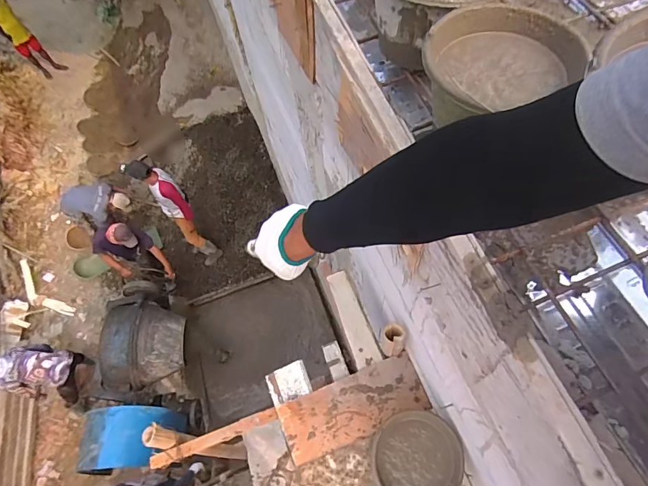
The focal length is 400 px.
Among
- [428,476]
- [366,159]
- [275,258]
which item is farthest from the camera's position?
[428,476]

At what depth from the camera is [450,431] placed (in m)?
1.09

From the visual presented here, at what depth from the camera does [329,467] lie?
1.18m

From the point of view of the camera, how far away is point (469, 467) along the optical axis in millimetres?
1131

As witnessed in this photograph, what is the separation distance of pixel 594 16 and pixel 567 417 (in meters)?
0.85

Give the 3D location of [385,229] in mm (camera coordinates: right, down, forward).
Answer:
(60, -13, 385)

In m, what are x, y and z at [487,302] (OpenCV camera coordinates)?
(0.231, 0.084, 0.549)

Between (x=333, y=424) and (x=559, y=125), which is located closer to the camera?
(x=559, y=125)

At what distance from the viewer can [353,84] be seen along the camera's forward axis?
0.78m

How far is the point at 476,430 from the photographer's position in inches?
35.97

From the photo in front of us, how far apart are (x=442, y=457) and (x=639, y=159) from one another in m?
1.08

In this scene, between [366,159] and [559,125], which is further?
[366,159]

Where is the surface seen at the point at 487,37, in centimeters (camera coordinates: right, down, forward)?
(27.0, -33.7, 65.3)

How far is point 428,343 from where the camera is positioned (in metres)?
1.06

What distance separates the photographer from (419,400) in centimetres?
125.7

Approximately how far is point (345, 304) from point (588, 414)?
94.4 cm

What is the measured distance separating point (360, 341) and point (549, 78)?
1.00 m

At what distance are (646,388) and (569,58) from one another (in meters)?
0.51

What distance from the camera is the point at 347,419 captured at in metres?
1.24

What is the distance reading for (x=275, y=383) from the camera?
4.324 feet

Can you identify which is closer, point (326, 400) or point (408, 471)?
point (408, 471)

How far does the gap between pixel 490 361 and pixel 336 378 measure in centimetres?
72.8

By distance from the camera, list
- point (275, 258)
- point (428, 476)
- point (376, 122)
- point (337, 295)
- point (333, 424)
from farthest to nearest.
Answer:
point (337, 295)
point (333, 424)
point (428, 476)
point (376, 122)
point (275, 258)
